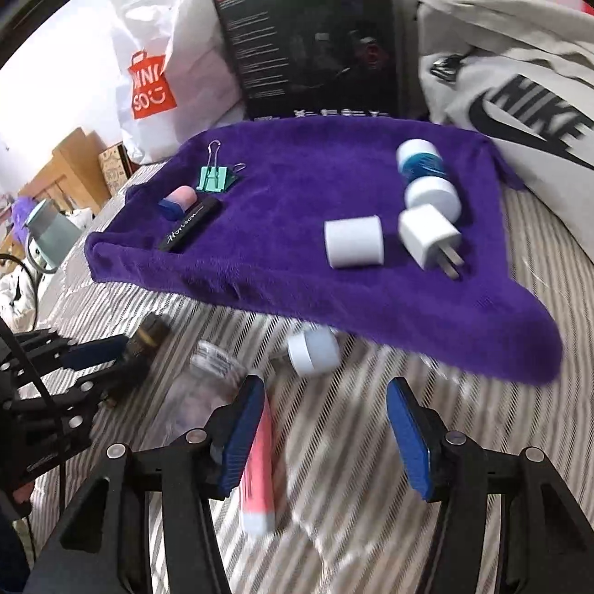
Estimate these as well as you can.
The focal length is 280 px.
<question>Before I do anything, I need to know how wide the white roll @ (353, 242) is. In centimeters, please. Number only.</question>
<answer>3.2</answer>
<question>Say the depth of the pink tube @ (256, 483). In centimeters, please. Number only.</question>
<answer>11.0</answer>
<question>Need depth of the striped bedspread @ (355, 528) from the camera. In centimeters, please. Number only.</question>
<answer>10.2</answer>
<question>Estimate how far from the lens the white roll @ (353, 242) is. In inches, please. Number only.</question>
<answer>6.0</answer>
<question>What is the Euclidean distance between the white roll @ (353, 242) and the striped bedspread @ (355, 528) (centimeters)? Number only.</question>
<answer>14.9</answer>
